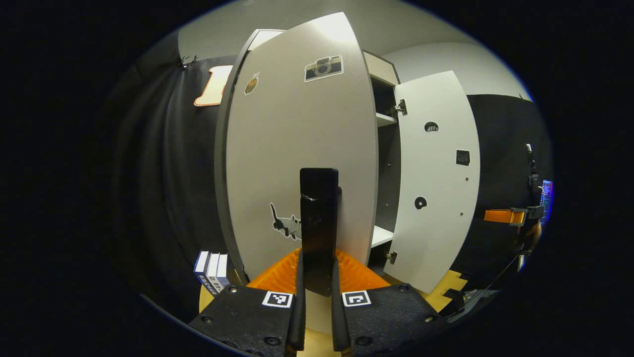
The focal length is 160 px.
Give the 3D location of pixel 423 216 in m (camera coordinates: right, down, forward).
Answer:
(0.265, 0.099, 0.320)

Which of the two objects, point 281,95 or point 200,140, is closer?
point 281,95

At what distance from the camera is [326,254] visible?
0.110 meters

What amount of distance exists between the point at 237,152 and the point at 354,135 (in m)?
0.125

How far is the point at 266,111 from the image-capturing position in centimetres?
14.2

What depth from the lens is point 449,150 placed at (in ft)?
0.820

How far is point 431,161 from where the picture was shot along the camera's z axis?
0.302 meters

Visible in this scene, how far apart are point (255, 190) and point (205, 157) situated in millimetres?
534

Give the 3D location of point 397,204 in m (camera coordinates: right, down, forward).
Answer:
(0.236, 0.076, 0.418)

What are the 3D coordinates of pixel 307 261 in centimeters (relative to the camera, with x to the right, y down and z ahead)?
(-0.8, 7.5, 11.5)

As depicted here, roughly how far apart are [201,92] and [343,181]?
2.524 ft

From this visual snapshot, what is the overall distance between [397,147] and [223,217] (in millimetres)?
463

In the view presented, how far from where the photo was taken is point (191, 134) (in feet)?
1.531

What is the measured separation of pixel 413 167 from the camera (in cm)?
36.0

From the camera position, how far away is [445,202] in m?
0.263

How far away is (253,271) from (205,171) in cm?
52.6

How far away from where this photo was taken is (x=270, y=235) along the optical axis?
0.155 m

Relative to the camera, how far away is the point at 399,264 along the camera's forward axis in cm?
36.2

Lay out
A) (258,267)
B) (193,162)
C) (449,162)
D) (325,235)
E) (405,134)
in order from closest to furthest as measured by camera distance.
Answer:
1. (325,235)
2. (258,267)
3. (449,162)
4. (405,134)
5. (193,162)

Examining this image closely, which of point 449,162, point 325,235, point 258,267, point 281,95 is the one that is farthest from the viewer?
point 449,162

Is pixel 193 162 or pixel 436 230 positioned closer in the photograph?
pixel 436 230

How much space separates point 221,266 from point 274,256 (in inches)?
10.70

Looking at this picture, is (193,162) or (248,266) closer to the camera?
(248,266)
